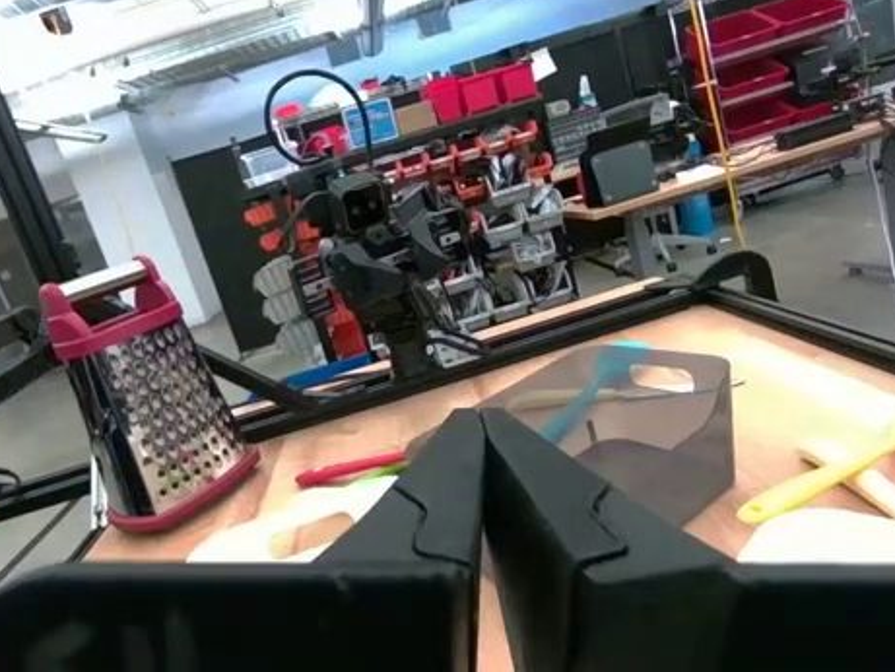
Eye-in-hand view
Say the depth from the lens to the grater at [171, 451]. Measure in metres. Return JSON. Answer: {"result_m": 0.622}
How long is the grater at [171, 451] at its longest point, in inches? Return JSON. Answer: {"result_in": 10.0}
